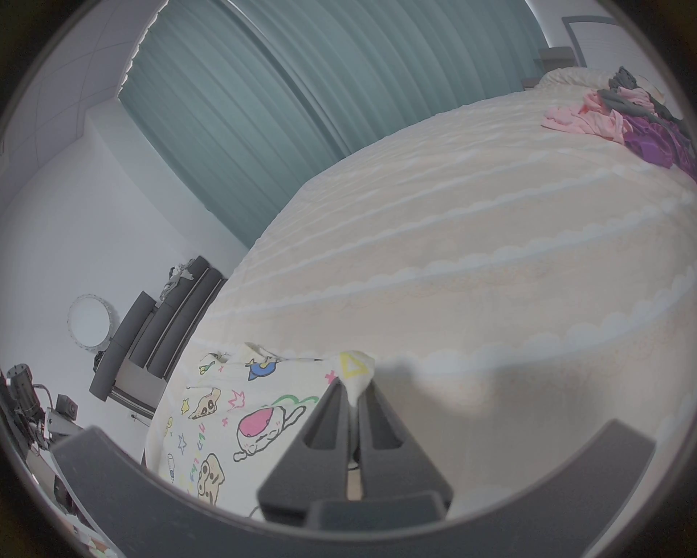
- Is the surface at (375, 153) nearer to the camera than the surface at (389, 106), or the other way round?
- the surface at (375, 153)
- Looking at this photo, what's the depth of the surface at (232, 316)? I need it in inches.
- about 13.1 inches
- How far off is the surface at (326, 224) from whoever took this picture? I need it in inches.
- about 14.2 inches
